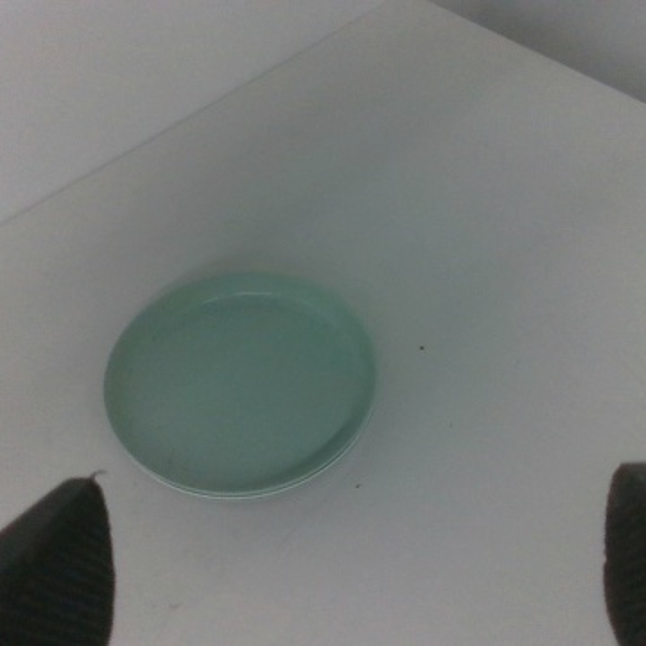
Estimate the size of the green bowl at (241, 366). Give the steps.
True size ≈ 19.6 cm
Edges: (104, 384), (374, 384)
Apparent size = 374 − 104 = 270 px
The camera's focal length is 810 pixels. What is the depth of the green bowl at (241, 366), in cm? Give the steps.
Distance = focal length × true size / apparent size = 810 × 19.6 / 270 = 58.8 cm
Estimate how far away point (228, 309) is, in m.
0.64
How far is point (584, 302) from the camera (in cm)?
63.3
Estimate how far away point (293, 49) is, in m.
0.86
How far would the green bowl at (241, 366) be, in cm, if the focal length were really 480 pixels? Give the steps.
Distance = focal length × true size / apparent size = 480 × 19.6 / 270 = 34.8 cm
